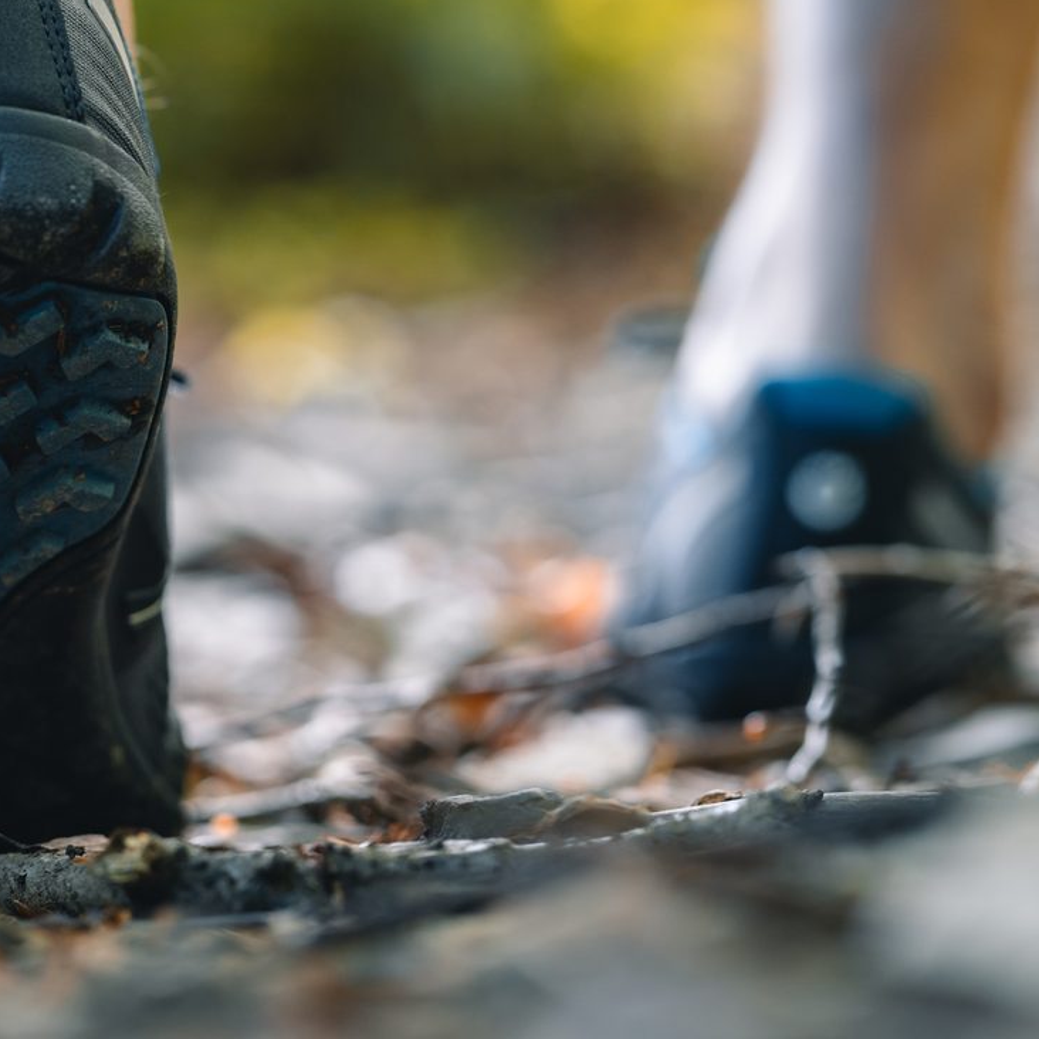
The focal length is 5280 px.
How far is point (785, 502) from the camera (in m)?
1.123
